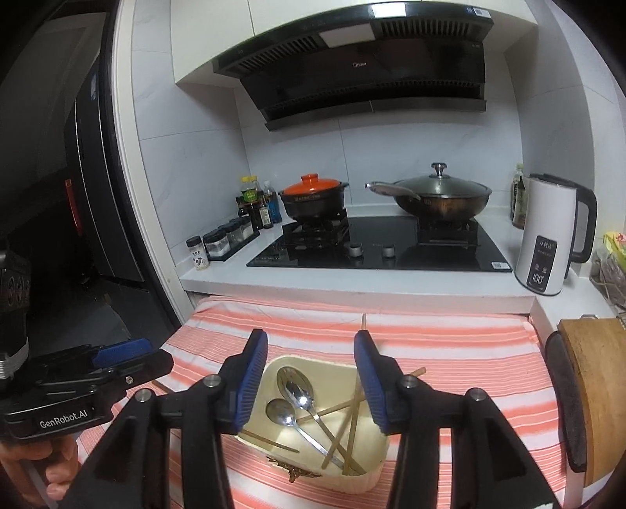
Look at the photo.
- Need depth of the spot at pixel <183, 247> from the camera. Report lengths in metres. Roughly is fine. Format: JSON
- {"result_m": 0.77}
- What is the depth value of the spot at pixel <122, 198> in metres? Roughly is fine. Format: JSON
- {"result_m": 0.58}
- What's the depth to the spot at pixel <308, 172> in metres? Roughly is fine. Format: JSON
- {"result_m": 1.01}
